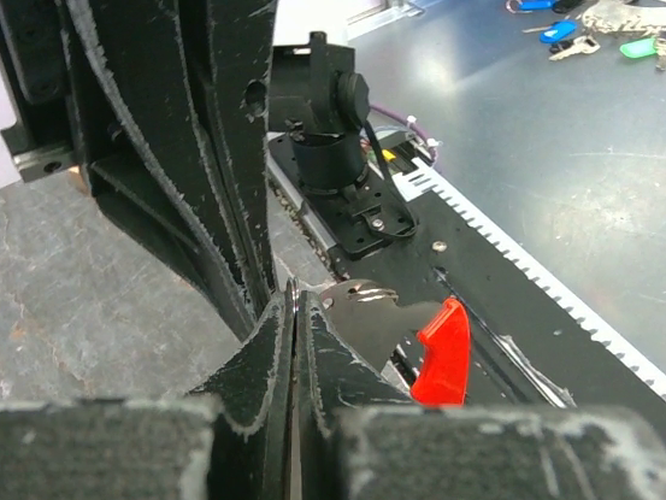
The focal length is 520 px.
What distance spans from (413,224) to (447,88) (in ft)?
0.71

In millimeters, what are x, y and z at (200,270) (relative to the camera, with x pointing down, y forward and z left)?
(7, 165, 43)

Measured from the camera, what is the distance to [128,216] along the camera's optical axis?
17.1cm

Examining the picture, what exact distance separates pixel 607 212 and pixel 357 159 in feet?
0.67

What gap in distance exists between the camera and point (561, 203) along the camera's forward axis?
1.432 ft

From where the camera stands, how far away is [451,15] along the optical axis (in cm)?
68.8

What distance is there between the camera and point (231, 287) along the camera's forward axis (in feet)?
0.50

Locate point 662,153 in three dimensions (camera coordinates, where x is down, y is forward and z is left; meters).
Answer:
(-0.082, 0.453, -0.279)

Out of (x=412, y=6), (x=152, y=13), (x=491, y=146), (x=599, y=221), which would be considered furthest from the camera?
(x=412, y=6)

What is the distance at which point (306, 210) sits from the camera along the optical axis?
0.48m

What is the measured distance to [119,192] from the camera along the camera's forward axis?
0.558 ft

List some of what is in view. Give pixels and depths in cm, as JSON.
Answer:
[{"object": "red strip", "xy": [445, 351], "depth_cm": 18.9}]

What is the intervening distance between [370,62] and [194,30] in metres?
0.57

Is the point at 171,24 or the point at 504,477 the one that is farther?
the point at 171,24

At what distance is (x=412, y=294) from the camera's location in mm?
401

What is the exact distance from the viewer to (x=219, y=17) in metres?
0.12

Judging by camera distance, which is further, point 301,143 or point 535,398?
point 301,143

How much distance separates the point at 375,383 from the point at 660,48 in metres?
0.61
